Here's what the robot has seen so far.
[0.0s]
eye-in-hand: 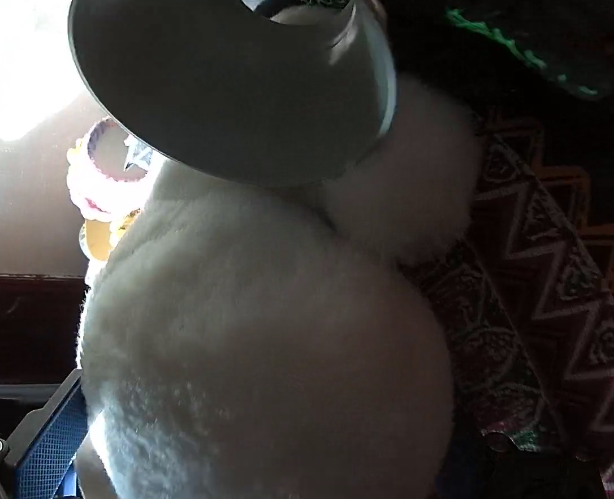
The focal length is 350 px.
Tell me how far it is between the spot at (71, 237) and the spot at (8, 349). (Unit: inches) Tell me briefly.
About 40 in, straight-line.

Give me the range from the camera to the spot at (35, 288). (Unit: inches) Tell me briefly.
32 in or so.

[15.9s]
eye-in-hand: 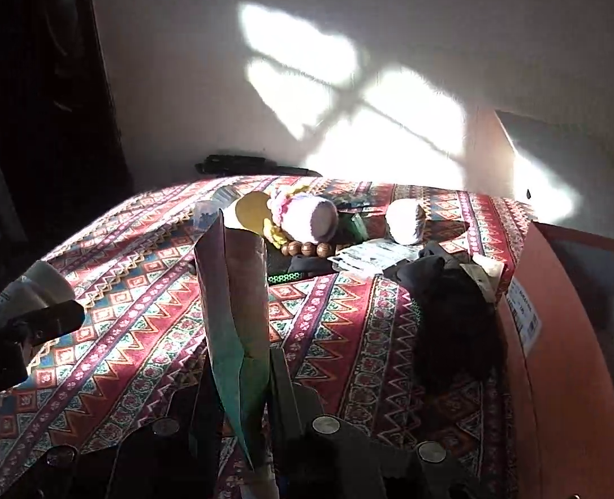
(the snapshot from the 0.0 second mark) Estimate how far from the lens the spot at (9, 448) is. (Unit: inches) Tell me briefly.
Around 2 in.

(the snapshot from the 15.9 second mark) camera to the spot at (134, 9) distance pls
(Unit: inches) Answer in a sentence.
The camera is 30 in from the spot at (134, 9).

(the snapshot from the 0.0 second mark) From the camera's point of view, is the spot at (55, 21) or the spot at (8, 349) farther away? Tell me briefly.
Farther: the spot at (8, 349)

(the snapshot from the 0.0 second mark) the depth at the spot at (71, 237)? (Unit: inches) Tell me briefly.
Around 30 in.

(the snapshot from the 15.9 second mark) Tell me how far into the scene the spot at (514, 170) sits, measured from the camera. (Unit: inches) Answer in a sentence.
The camera is 30 in from the spot at (514, 170).

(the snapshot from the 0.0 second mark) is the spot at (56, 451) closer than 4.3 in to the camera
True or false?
true

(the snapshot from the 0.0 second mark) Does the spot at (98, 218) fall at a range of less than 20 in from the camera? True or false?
true

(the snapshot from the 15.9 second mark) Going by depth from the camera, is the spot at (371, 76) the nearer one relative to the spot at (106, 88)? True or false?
true

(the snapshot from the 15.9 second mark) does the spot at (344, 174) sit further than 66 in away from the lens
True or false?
false

